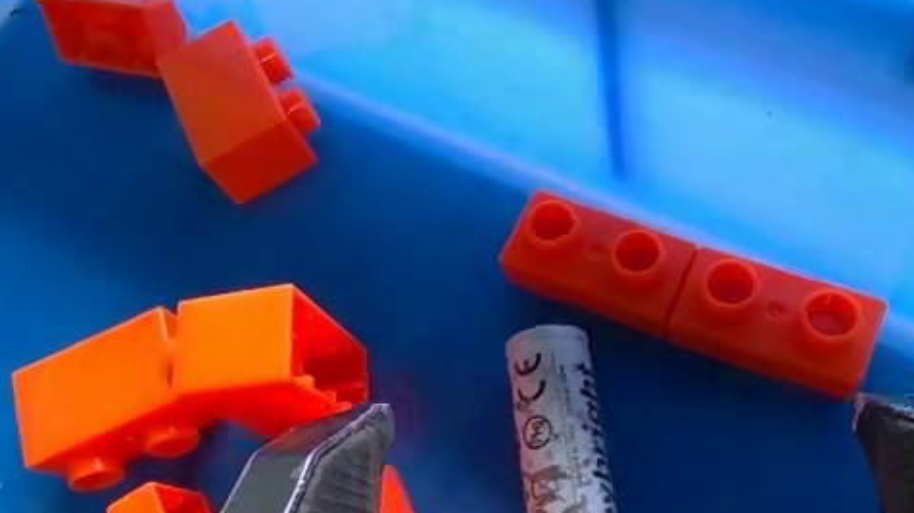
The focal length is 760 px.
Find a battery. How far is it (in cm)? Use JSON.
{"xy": [563, 458], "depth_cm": 12.4}
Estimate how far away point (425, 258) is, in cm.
15.1
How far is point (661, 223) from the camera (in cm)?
14.0
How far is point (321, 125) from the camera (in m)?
0.17
